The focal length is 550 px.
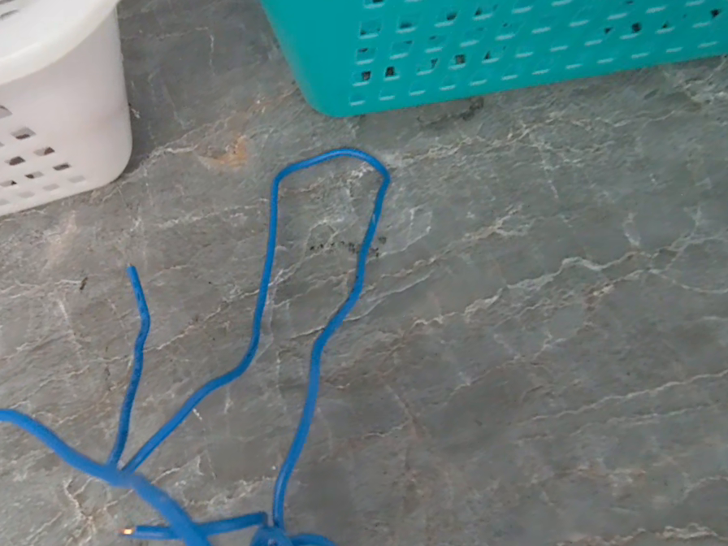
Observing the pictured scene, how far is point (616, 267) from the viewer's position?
0.21 m

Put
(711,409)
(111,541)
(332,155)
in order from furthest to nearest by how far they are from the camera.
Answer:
(332,155) → (711,409) → (111,541)

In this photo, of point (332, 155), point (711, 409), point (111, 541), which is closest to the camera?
point (111, 541)

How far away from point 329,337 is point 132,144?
0.11 m

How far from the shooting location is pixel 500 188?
221 millimetres

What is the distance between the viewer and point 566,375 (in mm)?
197

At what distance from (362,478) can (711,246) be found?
13.5 centimetres

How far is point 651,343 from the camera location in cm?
20.3

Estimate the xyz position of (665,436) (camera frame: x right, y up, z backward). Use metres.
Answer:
(0.088, -0.049, -0.192)

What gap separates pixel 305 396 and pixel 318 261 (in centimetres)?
4.8

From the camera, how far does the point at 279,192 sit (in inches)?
8.48

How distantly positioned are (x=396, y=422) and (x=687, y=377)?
8.9cm

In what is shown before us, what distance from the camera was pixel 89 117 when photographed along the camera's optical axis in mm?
162

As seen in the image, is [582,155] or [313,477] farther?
[582,155]

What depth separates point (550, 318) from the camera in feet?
0.67

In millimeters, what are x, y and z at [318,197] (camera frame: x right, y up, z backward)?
(-19, 26, -216)

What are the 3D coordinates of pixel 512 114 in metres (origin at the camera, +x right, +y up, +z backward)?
(0.051, 0.054, -0.233)

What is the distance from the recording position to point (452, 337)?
0.20 m

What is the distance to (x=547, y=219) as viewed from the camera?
0.22 metres

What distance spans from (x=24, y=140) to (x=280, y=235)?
0.09 meters

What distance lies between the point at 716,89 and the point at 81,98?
8.67 inches

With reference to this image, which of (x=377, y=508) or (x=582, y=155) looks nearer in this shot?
(x=377, y=508)

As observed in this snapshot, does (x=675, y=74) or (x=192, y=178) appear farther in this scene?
(x=675, y=74)
